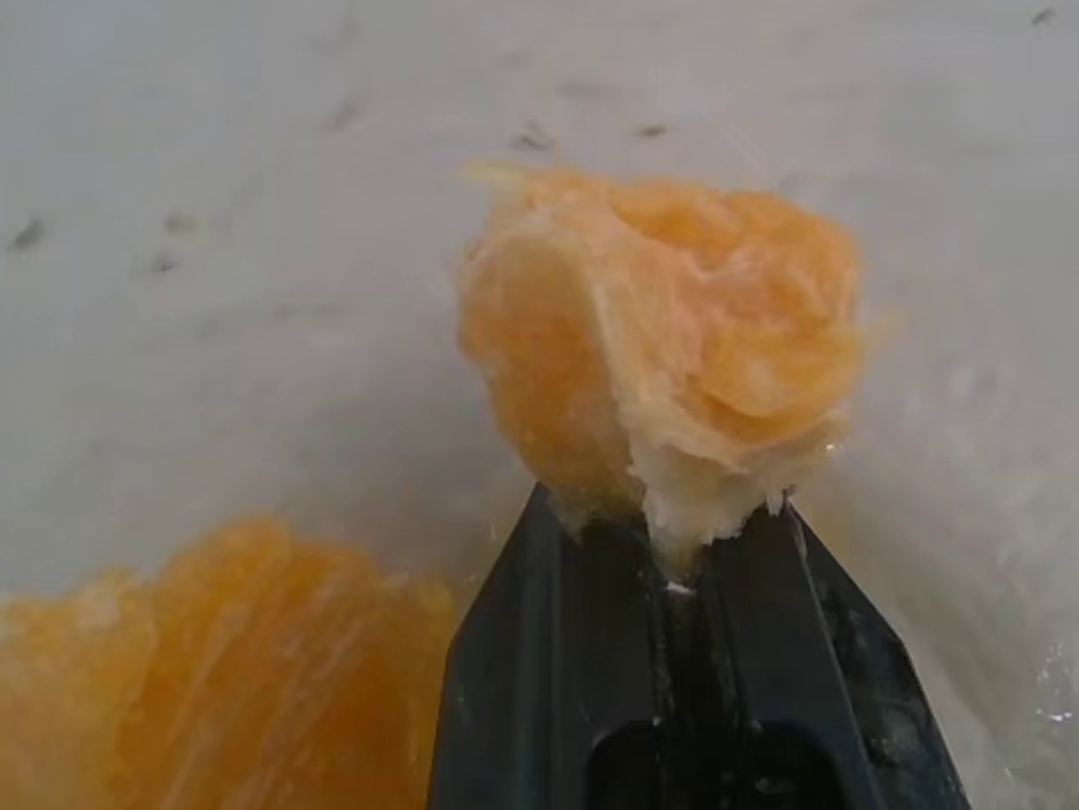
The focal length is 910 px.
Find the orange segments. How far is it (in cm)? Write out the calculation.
Position in the image: (657, 336)
Edge pixels: (459, 344), (848, 401)
Size in pixels = √((848 − 459)² + (401 − 344)²) = 393 px
Real size ≈ 3.4 cm
Distance = focal length × real size ÷ size in pixels = 910 × 3.4 ÷ 393 = 7.9 cm
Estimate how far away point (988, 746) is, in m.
0.10
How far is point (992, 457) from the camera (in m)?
0.12
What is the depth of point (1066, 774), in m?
0.10
